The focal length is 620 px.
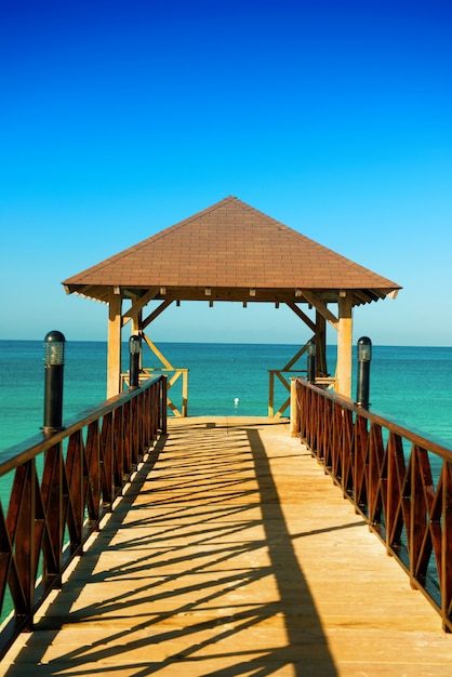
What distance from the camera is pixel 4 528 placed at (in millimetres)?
2256

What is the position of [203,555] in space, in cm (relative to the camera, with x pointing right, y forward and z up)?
(-14, 383, -134)

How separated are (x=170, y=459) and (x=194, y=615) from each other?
4.44 metres

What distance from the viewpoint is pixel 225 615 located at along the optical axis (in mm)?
2898

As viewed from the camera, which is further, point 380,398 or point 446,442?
point 380,398

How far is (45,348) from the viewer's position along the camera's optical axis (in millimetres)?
3416

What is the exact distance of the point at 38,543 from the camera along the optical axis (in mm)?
2783

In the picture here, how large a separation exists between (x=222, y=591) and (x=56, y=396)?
135 centimetres

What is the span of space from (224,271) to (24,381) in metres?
30.8

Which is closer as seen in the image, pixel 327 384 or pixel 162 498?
pixel 162 498

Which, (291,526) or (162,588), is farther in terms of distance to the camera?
(291,526)

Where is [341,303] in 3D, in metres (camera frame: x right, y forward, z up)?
(1.77, 9.51, 0.54)

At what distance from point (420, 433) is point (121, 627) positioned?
174 centimetres

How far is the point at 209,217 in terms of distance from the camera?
11242 mm

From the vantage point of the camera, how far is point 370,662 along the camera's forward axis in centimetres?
245

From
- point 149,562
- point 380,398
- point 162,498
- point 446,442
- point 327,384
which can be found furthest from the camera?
point 380,398

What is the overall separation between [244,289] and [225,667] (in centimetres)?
760

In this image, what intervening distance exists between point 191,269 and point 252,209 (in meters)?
2.71

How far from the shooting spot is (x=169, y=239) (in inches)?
412

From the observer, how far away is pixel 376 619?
9.48ft

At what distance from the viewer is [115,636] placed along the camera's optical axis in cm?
267

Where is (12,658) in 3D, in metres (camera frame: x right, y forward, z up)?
(-0.85, 2.45, -1.27)

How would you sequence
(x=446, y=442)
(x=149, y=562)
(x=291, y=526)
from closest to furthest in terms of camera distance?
(x=446, y=442), (x=149, y=562), (x=291, y=526)
